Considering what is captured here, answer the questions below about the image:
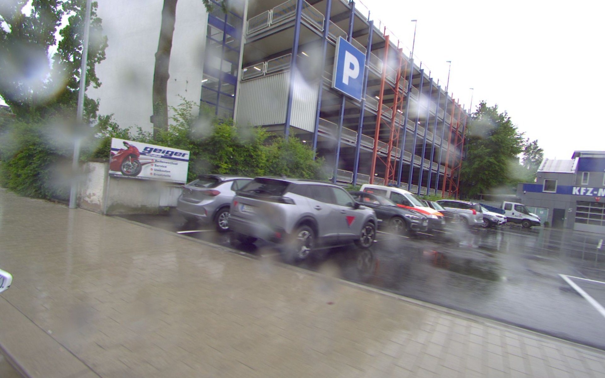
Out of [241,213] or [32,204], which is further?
[32,204]

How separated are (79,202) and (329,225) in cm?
744

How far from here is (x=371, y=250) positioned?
786 cm

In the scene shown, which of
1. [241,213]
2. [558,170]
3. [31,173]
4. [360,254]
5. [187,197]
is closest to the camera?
[241,213]

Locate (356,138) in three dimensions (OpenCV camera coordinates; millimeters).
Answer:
(4067, -4422, 24045)

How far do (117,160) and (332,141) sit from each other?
16120 millimetres

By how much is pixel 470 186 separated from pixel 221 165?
3843 centimetres

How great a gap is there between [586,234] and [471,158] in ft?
46.4

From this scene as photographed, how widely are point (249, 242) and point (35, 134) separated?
28.9 feet

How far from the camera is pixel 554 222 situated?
35751 mm

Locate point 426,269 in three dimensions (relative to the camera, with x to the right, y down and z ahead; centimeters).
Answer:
(252, 144, 640)

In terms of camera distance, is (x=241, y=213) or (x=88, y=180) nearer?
(x=241, y=213)

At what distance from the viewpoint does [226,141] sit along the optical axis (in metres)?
11.2

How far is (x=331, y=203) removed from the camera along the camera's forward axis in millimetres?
6676

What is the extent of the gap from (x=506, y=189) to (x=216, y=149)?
47.8 meters

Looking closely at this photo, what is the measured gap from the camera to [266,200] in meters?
5.80

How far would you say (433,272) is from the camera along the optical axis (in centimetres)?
634

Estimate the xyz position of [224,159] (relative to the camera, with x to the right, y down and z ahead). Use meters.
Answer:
(-2.94, -1.36, 11.44)

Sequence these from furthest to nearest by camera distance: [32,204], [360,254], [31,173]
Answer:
[31,173] > [32,204] > [360,254]

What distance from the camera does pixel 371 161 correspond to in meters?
29.2

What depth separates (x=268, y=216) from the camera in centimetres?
573

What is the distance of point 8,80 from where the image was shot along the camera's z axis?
52.6ft

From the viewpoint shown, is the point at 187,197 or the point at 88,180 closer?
the point at 187,197
